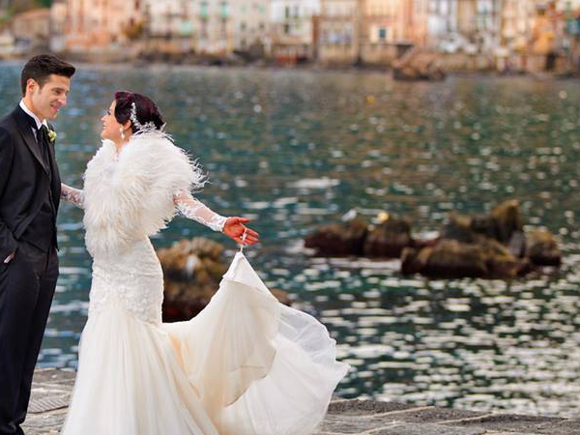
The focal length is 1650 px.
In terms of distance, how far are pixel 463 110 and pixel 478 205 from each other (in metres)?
36.3

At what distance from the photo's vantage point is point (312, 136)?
57105 millimetres

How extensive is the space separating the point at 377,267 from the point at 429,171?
19.2 m

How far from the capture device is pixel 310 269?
25963mm

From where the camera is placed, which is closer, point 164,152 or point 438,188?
point 164,152

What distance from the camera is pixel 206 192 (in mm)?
38928

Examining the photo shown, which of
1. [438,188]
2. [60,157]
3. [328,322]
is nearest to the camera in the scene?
[328,322]

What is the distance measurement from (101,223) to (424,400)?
1030 centimetres

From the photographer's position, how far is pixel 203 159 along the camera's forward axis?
48.2m

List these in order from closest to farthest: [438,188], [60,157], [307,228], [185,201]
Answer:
[185,201] → [307,228] → [438,188] → [60,157]

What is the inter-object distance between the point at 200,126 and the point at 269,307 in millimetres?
54421

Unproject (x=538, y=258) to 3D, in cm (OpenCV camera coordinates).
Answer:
(401, 66, 2672)

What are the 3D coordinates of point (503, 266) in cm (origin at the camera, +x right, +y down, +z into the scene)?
(329, 75, 2560)

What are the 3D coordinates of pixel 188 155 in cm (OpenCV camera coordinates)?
(-45, -28, 729)

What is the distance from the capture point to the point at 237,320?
22.7 ft

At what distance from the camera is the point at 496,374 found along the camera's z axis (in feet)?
60.4

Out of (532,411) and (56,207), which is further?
(532,411)

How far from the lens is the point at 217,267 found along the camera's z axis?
73.0 ft

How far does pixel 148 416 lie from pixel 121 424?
0.12 m

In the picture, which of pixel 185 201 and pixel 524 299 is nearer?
pixel 185 201

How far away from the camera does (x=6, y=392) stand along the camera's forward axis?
21.9 ft

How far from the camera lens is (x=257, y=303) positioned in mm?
6936

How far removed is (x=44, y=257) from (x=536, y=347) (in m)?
14.0
